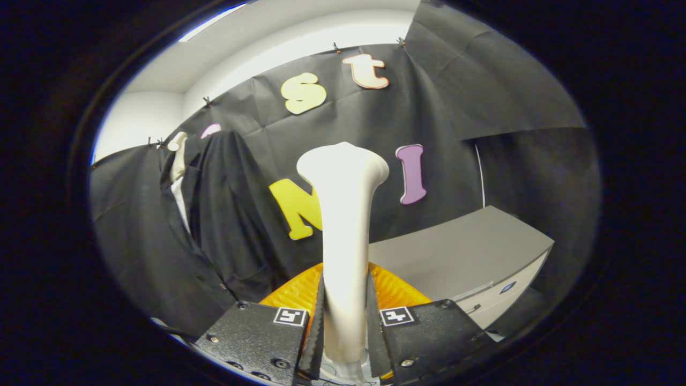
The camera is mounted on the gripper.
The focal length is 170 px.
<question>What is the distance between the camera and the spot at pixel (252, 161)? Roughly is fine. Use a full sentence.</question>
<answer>The camera sees the spot at pixel (252, 161) at a depth of 375 mm.</answer>
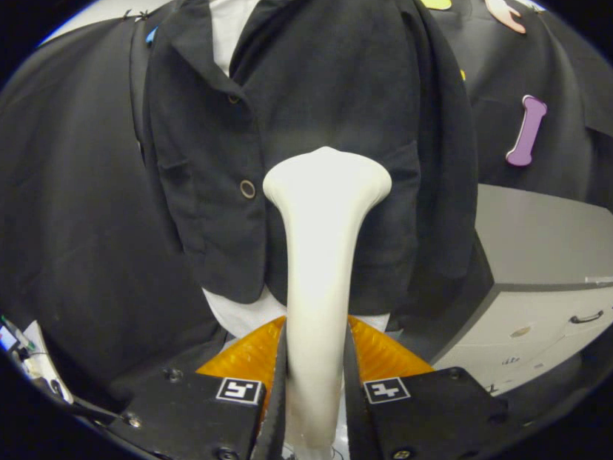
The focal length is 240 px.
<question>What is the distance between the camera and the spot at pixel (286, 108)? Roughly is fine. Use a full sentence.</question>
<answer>The camera sees the spot at pixel (286, 108) at a depth of 209 mm.</answer>
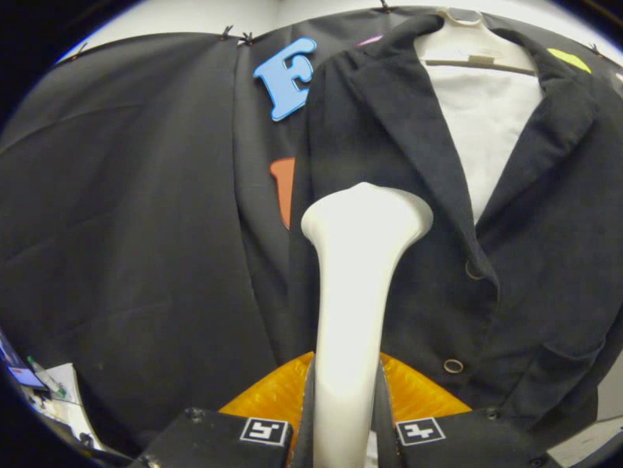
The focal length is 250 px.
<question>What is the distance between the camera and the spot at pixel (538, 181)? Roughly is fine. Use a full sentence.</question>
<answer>The camera sees the spot at pixel (538, 181) at a depth of 139 mm.</answer>
